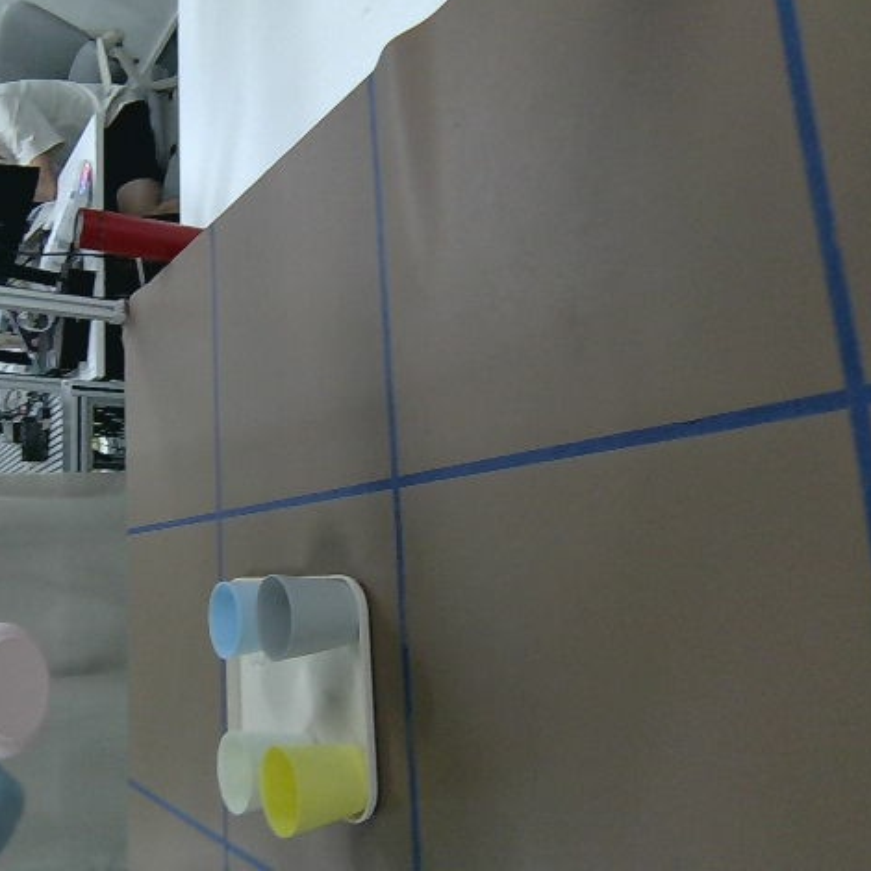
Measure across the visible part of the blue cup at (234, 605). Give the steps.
Real size: about 7.3 cm
Edges: (233, 655), (235, 579)
Apparent size = sqrt((235 - 233)^2 + (655 - 579)^2) = 76 px
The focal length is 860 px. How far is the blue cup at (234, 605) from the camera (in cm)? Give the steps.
Depth = focal length * real size / apparent size = 860 * 7.3 / 76 = 82.6 cm
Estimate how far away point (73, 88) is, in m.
2.696
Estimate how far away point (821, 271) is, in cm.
43.8
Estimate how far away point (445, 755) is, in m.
0.681
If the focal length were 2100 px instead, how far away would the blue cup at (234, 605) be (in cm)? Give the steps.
Depth = focal length * real size / apparent size = 2100 * 7.3 / 76 = 201.7 cm
